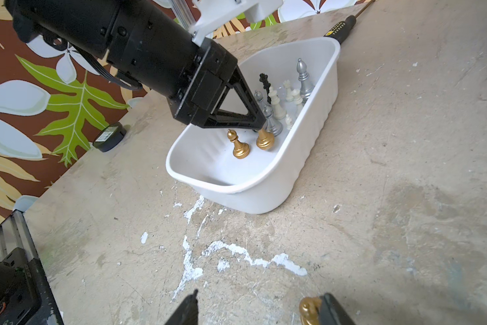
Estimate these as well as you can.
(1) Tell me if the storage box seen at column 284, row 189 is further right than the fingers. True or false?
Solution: True
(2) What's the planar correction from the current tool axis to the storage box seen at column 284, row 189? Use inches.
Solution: Right by 1.1 inches / down by 0.9 inches
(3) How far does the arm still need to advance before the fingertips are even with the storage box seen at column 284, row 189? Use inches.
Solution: 5.5 inches
